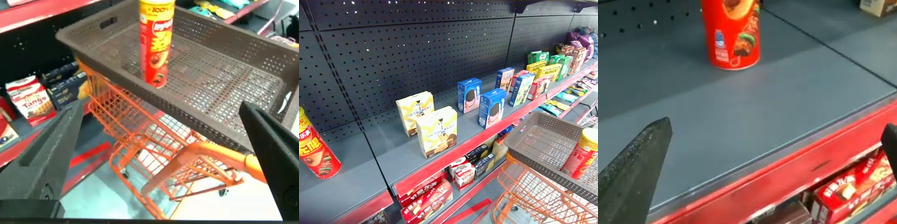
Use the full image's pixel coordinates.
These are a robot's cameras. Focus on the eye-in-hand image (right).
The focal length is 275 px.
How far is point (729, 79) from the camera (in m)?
0.318
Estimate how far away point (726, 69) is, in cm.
33.2
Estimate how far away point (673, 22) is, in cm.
40.3
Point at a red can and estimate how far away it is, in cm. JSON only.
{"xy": [732, 30], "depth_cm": 29.9}
